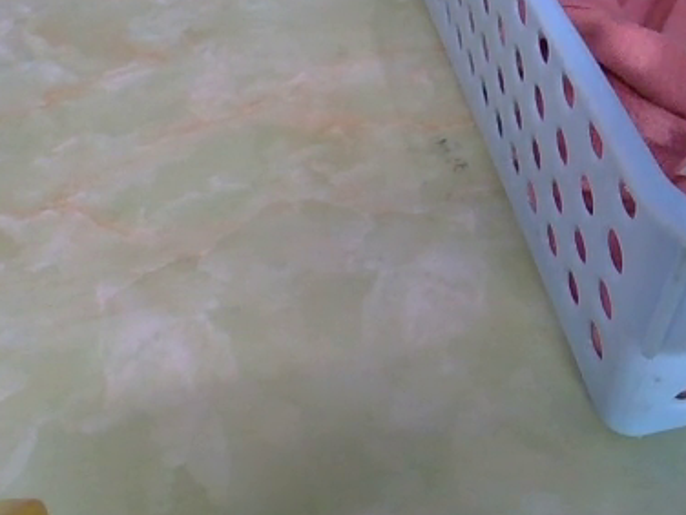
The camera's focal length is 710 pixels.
- depth of the spot at column 322, row 289
I need it in meters. Just the number.
= 0.197
- i need the depth for the spot at column 121, row 265
I need it in meters. Just the number.
= 0.212
- From the camera's point of view, is the spot at column 654, row 148 or the spot at column 626, row 8 farther away?
= spot at column 626, row 8
- At what distance from the camera does the spot at column 371, row 408 appear in meters? Just the number.
= 0.172
- Looking at this photo, what's the depth of the spot at column 550, row 229 in meters? Just the number.
= 0.162
